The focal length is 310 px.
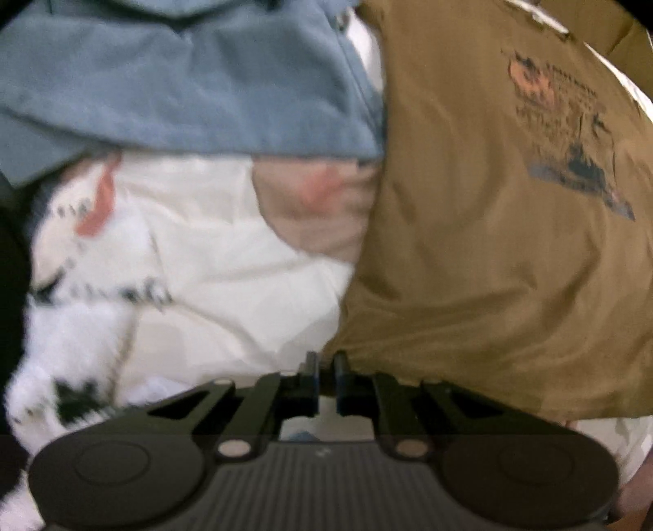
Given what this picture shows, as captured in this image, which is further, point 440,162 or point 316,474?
point 440,162

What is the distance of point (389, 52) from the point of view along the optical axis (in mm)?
253

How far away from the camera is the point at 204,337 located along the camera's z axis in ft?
0.715

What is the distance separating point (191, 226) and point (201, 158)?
0.065 meters

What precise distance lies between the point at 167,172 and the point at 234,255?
110 mm

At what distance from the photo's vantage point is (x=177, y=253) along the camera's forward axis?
0.744 feet

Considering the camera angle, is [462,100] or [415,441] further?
[462,100]

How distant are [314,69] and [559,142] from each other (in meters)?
0.289

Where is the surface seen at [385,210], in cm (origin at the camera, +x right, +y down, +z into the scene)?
(4.8, -6.1, 24.5)

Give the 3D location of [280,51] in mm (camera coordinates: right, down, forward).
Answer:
(-45, -220, 225)

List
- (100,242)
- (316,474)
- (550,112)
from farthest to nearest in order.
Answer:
(550,112) → (100,242) → (316,474)

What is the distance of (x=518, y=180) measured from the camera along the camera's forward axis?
0.816ft

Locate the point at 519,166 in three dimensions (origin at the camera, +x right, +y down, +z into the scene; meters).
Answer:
(0.196, -0.121, 0.251)

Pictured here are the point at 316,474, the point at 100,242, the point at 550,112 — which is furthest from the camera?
the point at 550,112

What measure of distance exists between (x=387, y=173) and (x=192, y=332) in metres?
0.205

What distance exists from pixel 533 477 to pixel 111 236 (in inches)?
12.05

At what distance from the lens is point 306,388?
94 millimetres

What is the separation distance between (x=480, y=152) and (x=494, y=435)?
0.272m

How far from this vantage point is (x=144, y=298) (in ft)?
0.714

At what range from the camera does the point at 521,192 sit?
24.8cm

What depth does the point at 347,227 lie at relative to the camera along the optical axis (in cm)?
24.6

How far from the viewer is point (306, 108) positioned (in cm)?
24.5
